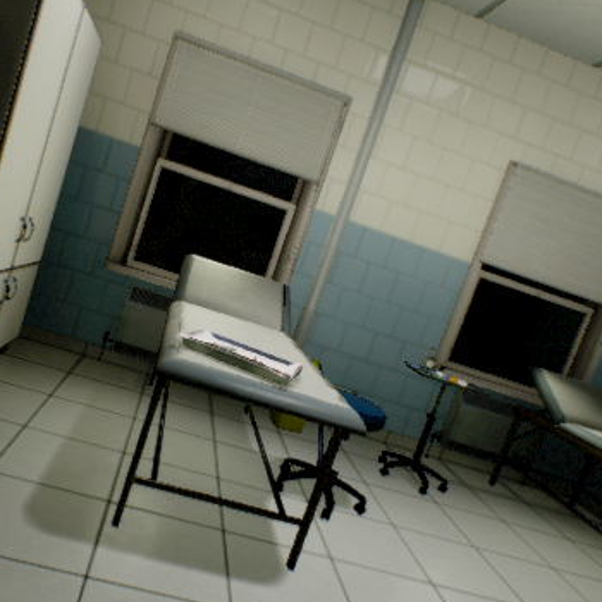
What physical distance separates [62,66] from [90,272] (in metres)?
1.59

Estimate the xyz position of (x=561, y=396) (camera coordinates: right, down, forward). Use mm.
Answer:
(1907, 715, 4287)

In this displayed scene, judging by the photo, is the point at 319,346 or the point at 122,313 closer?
the point at 122,313

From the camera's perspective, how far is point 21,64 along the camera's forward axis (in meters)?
2.31

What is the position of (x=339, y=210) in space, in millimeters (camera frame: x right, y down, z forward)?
(271, -678, 4223)

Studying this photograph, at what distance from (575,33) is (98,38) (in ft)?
10.6

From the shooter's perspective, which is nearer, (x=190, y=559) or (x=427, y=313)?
(x=190, y=559)

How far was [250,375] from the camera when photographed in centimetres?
205

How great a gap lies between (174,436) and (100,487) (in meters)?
0.86

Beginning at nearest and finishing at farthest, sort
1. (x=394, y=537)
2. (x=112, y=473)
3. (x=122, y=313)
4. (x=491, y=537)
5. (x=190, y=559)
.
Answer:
(x=190, y=559) < (x=112, y=473) < (x=394, y=537) < (x=491, y=537) < (x=122, y=313)

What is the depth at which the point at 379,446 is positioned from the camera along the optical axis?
14.6 feet

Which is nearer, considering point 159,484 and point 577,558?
point 159,484

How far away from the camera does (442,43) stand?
426 cm

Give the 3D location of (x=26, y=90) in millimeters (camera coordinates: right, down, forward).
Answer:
(-1247, -952, 2396)

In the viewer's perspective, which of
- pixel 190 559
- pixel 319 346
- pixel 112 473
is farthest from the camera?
pixel 319 346

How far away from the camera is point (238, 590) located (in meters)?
1.96

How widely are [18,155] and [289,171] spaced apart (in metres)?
2.03

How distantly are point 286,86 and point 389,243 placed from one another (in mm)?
1406

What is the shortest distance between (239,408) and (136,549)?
2.16 metres

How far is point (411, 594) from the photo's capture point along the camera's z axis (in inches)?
94.3

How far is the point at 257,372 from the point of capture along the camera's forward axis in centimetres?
209

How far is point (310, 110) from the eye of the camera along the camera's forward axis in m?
4.09

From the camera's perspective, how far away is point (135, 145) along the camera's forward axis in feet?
12.8
